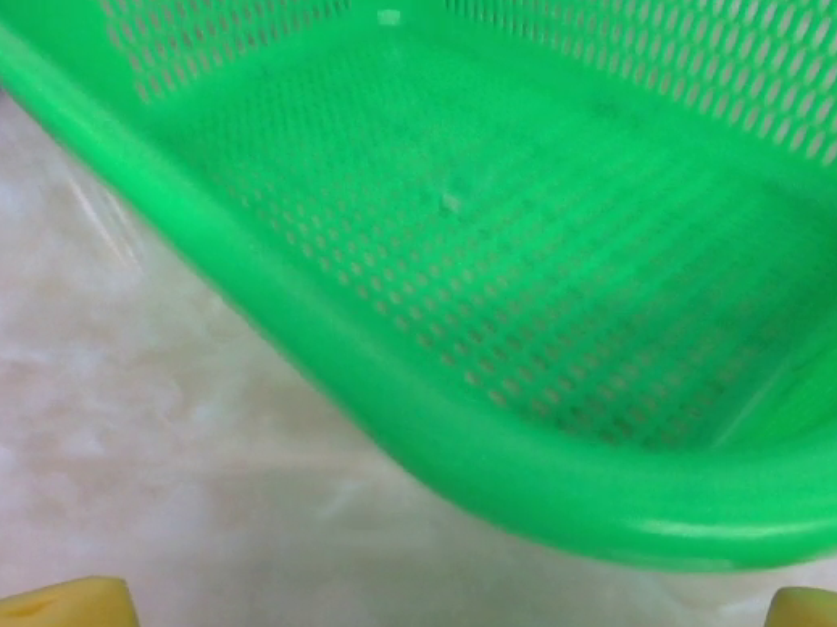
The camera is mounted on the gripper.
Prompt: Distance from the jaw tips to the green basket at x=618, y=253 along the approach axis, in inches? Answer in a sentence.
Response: Only counting the approach direction, the green basket at x=618, y=253 is forward of the fingertip plane by 6.8 inches.

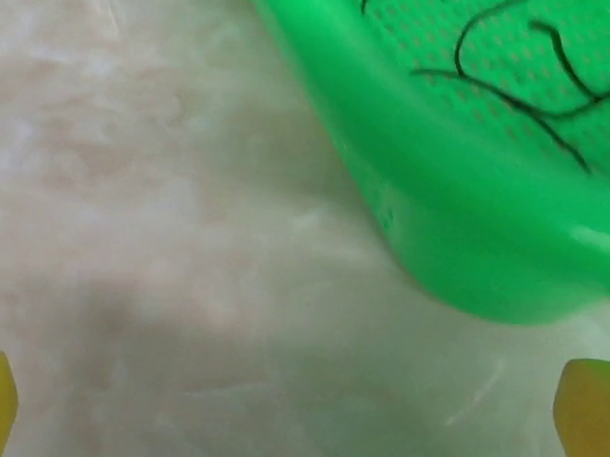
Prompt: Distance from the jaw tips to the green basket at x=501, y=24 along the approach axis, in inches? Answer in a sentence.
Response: Only counting the approach direction, the green basket at x=501, y=24 is forward of the fingertip plane by 7.0 inches.

